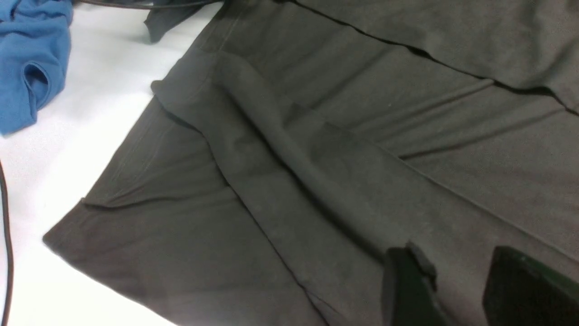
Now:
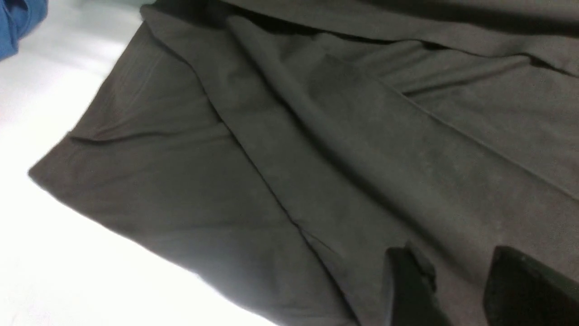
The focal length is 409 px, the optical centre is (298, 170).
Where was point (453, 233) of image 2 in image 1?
[455, 293]
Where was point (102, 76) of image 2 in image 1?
[115, 146]
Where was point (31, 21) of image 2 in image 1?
[50, 93]
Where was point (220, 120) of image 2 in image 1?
[227, 184]
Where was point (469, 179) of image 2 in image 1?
[467, 239]
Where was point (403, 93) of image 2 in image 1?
[400, 157]
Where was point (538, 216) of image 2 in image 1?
hidden
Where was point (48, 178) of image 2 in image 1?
[62, 243]
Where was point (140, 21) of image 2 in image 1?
[151, 96]
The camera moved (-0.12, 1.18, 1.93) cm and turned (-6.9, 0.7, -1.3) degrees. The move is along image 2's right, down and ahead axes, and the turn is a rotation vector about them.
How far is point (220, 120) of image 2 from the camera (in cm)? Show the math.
In image 1: (227, 184)
Lens distortion: small
With the camera's turn undone = (227, 184) rotated by (6.9, -0.7, 1.3) degrees = (222, 133)
Disparity in y = 133 - 120 = 13 px
Pixels from centre = 133 - 170 = -37 px
Depth = (focal length * move down - pixels from centre * move ahead) / disparity = (409 * 1.18 - (-37) * 1.93) / 13 = (482.62 - (-71.41)) / 13 = 554.03 / 13 = 42.6 cm
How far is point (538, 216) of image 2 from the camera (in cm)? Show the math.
In image 1: hidden, so can't triangulate
Depth ~ 31.9 cm
